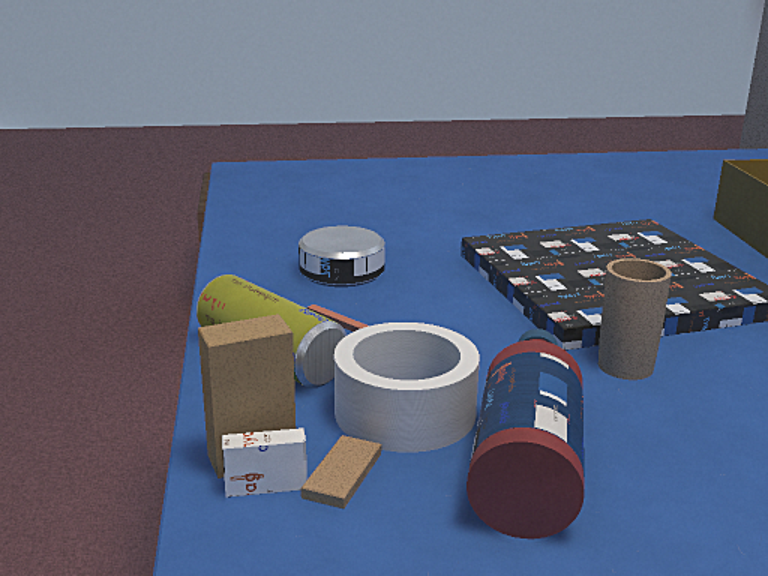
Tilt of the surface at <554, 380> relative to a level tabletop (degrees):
22°
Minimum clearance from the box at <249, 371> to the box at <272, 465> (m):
0.006 m
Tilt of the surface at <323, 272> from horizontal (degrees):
90°
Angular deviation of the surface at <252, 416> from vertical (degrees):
0°
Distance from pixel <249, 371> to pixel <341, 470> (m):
0.086 m
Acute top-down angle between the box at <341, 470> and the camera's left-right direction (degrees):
69°
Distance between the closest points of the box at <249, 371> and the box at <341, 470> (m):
0.020 m
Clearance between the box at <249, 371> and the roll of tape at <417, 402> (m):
0.041 m
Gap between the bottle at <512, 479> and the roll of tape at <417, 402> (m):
0.006 m
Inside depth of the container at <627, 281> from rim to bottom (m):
0.079 m
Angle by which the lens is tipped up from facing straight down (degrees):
67°
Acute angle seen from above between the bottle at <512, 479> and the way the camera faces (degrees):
11°
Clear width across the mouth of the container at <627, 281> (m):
0.041 m
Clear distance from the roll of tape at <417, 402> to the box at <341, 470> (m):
0.006 m
